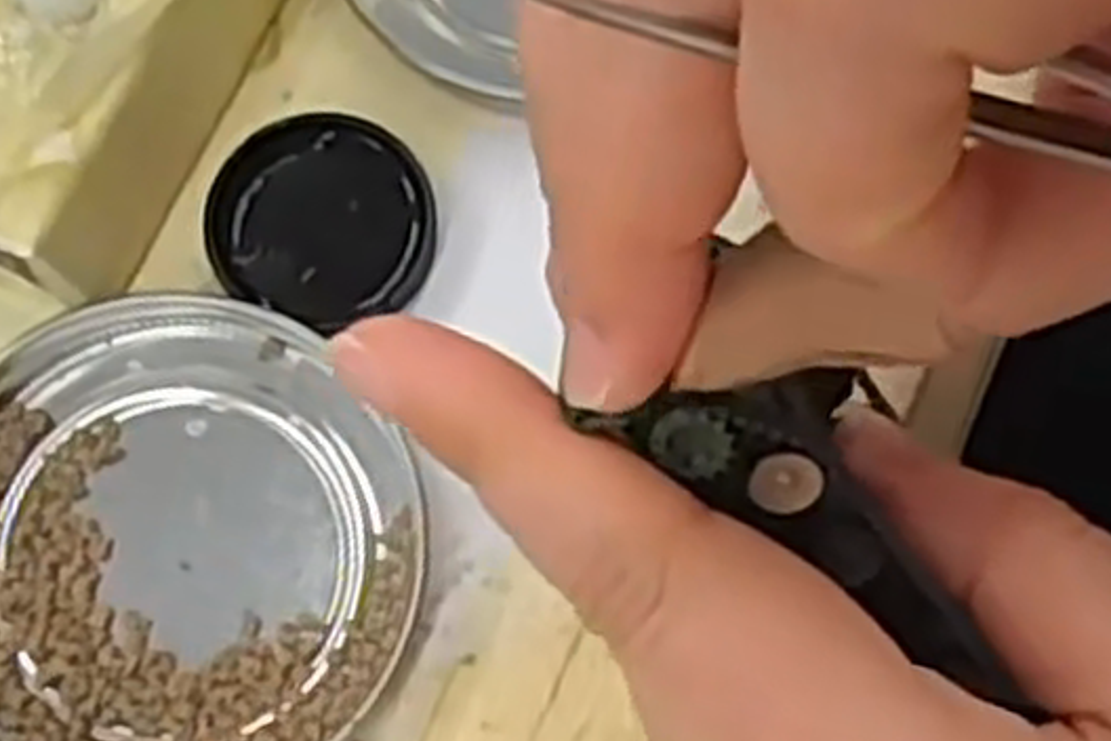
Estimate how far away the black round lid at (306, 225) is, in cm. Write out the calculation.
Endpoints: (202, 225), (438, 225)
Actual size ≈ 3.8 cm
Apparent size = 438 - 202 = 236 px
Focal length ≈ 1590 px
Distance = focal length × actual size / apparent size = 1590 × 3.8 / 236 = 25.6 cm
